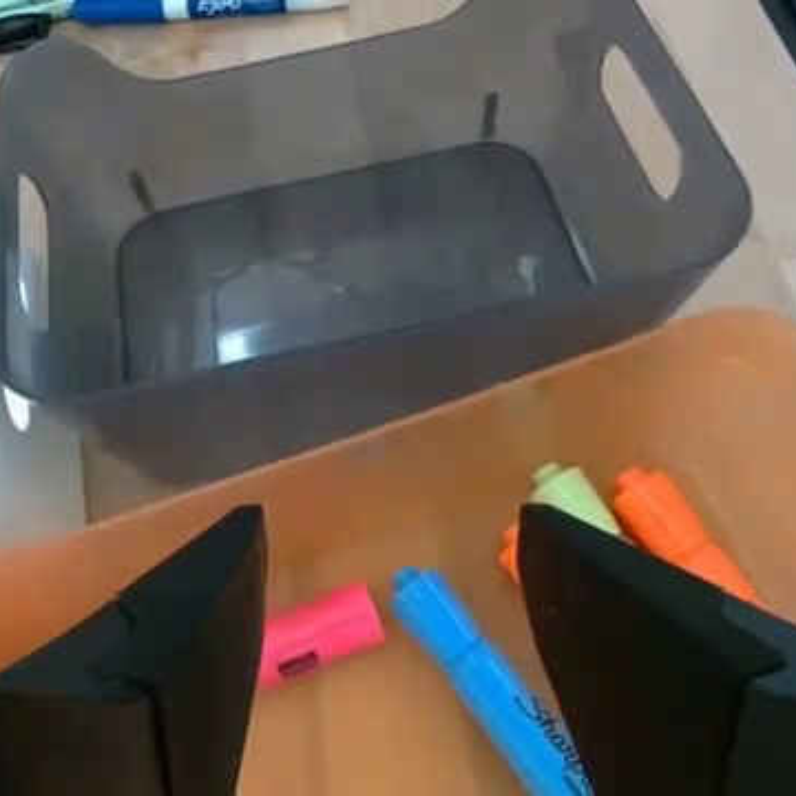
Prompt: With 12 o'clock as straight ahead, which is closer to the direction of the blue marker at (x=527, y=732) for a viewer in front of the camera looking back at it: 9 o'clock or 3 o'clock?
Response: 9 o'clock

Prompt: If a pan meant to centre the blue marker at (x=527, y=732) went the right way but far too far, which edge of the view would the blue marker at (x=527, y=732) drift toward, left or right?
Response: left

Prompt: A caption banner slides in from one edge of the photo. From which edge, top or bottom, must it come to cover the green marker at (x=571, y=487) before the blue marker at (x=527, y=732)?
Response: top

